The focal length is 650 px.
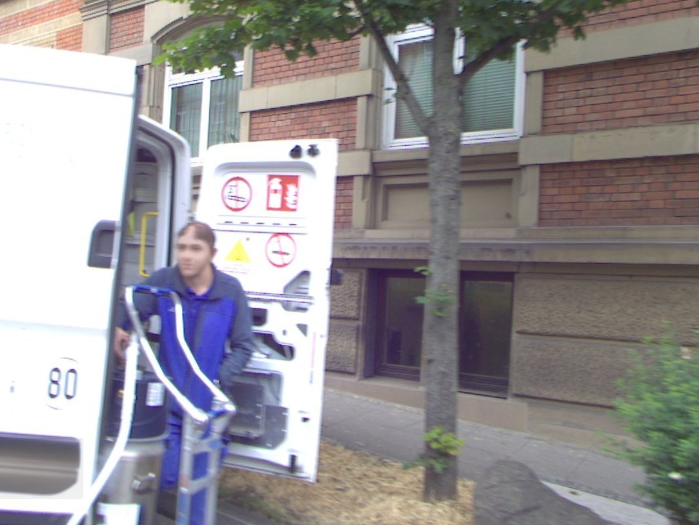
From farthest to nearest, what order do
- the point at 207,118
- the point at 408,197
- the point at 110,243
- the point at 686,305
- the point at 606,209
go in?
the point at 207,118 → the point at 408,197 → the point at 606,209 → the point at 686,305 → the point at 110,243

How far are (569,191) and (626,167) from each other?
0.53m

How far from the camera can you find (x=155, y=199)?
3878 millimetres

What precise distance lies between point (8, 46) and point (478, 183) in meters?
5.74

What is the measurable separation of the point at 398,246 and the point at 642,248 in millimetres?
2369

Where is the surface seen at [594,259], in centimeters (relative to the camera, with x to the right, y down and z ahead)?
(227, -2, 647)

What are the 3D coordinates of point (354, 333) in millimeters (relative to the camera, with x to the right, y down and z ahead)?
(40, 810, 7720)

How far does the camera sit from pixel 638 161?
6.55 meters

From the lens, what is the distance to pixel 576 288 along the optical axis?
6.62 m

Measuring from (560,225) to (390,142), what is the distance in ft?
7.39

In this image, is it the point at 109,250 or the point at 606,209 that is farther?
the point at 606,209

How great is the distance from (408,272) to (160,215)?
4484 millimetres

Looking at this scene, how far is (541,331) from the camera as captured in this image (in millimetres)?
6751

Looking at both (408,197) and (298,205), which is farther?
(408,197)

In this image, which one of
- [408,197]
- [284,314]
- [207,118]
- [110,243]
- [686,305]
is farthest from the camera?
[207,118]

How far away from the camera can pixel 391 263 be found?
7.56 m

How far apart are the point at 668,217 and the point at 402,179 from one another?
2.74m

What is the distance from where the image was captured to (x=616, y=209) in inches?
260

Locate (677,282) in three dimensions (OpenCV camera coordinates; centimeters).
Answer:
(292, 18, 628)

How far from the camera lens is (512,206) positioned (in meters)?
7.28

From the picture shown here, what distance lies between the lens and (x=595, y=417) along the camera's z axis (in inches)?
254

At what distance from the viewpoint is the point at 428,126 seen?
13.8 ft

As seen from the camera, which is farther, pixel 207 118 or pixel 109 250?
pixel 207 118
